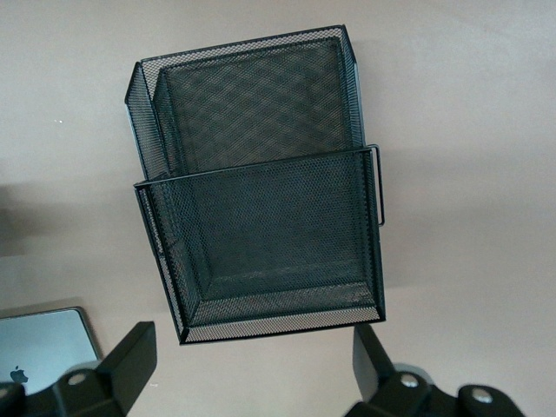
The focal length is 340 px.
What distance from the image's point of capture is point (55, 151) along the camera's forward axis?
0.49m

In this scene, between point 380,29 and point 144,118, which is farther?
point 380,29

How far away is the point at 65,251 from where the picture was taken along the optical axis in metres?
0.54

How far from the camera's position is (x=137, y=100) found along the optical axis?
370mm

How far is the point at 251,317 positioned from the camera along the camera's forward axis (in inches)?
16.41

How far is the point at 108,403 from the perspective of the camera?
9.1 centimetres

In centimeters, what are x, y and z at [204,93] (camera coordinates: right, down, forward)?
(-10.5, -16.2, 46.7)

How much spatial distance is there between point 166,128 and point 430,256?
0.43m

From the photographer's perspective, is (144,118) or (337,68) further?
(337,68)

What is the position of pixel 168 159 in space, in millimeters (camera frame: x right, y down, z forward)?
(-146, -67, 442)

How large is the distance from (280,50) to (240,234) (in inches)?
10.54

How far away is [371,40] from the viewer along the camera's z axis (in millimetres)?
443

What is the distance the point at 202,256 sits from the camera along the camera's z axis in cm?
51.7

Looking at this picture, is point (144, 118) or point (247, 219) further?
point (247, 219)

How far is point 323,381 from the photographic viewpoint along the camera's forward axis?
0.59 meters

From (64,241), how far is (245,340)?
1.104 ft

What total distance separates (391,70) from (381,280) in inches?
11.02
